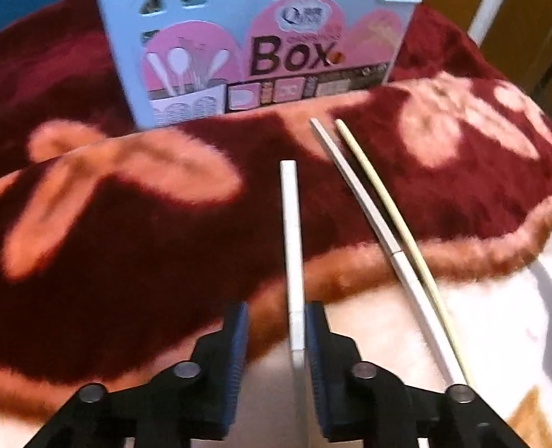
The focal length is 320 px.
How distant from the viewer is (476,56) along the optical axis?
261 millimetres

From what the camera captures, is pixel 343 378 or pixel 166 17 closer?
pixel 343 378

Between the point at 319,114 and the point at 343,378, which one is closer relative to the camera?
the point at 343,378

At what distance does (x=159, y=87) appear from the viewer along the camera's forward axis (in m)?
0.151

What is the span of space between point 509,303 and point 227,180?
162mm

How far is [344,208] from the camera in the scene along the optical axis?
0.151 meters

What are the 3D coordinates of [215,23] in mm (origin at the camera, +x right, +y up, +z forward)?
(-29, 95, 128)

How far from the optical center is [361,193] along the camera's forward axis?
0.150m

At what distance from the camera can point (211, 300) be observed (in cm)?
12.7

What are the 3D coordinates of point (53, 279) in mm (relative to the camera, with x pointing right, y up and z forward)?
(-104, -26, 122)

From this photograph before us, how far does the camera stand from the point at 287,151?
0.541 feet

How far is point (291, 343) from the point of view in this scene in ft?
0.394

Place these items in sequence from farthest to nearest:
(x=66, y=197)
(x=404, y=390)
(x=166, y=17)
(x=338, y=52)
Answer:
(x=338, y=52) → (x=66, y=197) → (x=166, y=17) → (x=404, y=390)

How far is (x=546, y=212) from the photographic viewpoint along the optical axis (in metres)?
0.166

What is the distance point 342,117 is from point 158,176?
0.111 m

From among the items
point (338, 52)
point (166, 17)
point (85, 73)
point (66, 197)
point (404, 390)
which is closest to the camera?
point (404, 390)

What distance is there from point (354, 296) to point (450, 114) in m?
0.160

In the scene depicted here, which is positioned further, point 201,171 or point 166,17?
point 201,171

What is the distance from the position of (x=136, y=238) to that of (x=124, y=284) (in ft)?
0.073

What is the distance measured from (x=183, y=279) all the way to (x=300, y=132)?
0.332 feet

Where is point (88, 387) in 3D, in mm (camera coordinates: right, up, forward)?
(-48, -42, 64)

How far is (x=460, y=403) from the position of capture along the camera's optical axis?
5.7 centimetres

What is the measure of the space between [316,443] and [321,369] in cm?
5.2
